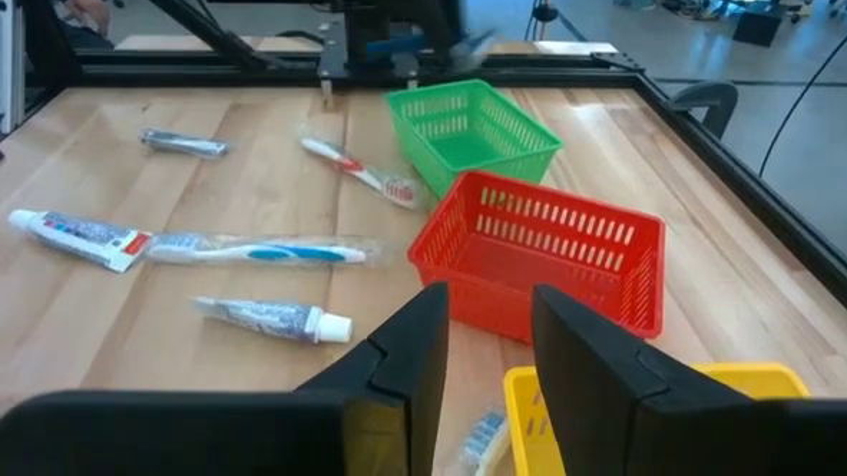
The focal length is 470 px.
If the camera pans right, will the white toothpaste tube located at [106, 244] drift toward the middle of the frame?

no

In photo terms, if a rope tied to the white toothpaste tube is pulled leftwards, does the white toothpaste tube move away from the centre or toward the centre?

away from the centre

